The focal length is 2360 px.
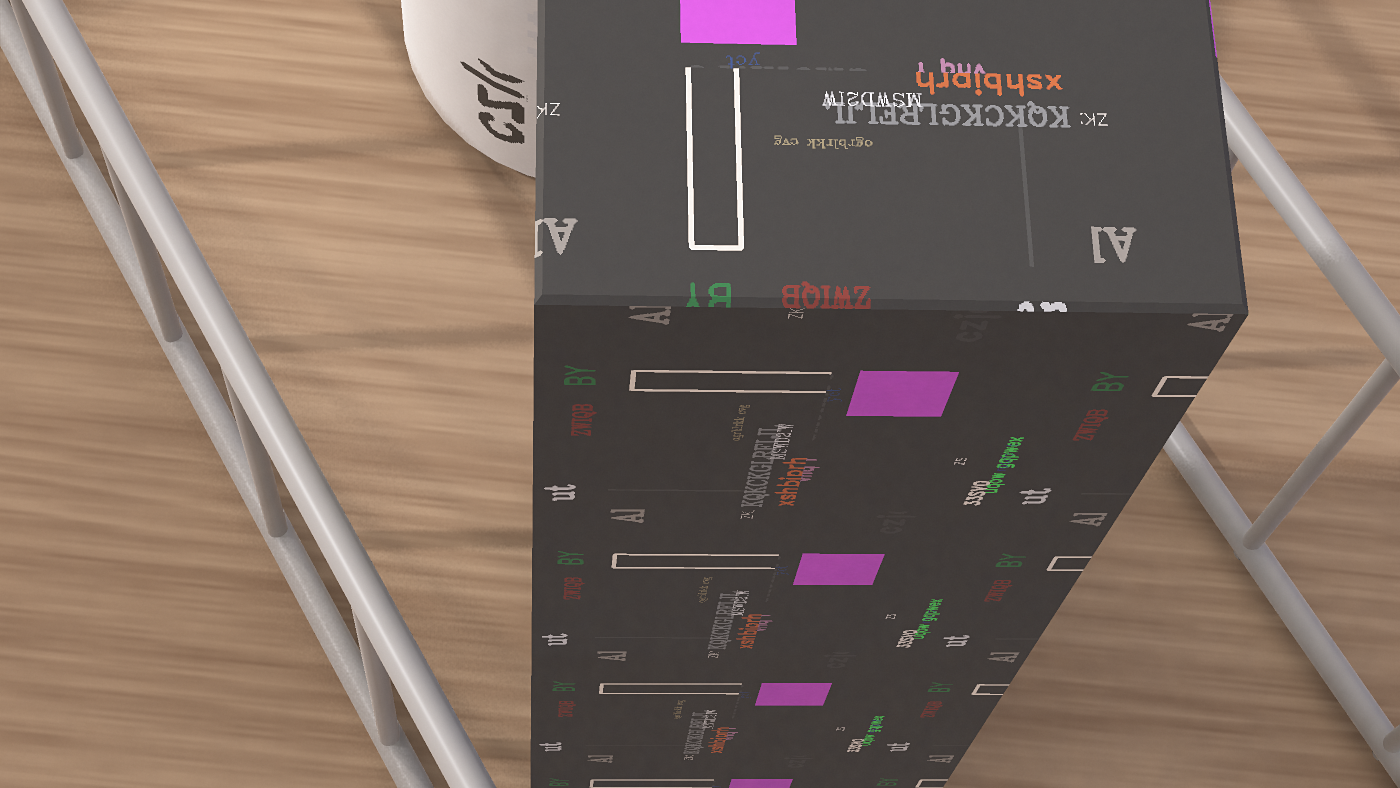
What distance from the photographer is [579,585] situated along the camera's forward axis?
31.9 centimetres

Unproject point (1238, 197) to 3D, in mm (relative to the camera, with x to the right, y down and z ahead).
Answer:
(113, -41, 495)

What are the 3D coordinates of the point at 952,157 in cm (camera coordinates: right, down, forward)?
(2.7, -2.5, 24.9)

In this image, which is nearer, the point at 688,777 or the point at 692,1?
the point at 692,1

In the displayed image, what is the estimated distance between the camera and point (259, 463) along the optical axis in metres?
0.410

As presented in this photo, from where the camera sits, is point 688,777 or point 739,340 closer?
point 739,340

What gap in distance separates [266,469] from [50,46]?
82 mm

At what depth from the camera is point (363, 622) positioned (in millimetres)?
347

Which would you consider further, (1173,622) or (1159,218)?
(1173,622)

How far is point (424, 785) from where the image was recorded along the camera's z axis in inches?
16.82

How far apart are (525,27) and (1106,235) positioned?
0.667 feet

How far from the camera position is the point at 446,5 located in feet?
1.444

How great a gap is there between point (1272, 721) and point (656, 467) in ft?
0.691

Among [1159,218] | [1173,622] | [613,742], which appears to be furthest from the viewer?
[1173,622]

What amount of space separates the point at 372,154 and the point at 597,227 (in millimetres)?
251

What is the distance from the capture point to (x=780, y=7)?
0.837ft

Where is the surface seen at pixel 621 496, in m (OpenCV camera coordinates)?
(-0.010, 0.013, 0.289)

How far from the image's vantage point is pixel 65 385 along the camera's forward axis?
460mm

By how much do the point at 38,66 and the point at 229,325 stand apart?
106mm

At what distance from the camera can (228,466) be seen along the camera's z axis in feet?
1.478

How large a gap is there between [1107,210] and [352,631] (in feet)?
0.765

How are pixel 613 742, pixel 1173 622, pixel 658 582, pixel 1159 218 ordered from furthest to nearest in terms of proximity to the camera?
pixel 1173 622 > pixel 613 742 > pixel 658 582 > pixel 1159 218

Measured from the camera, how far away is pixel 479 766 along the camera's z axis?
1.111 feet
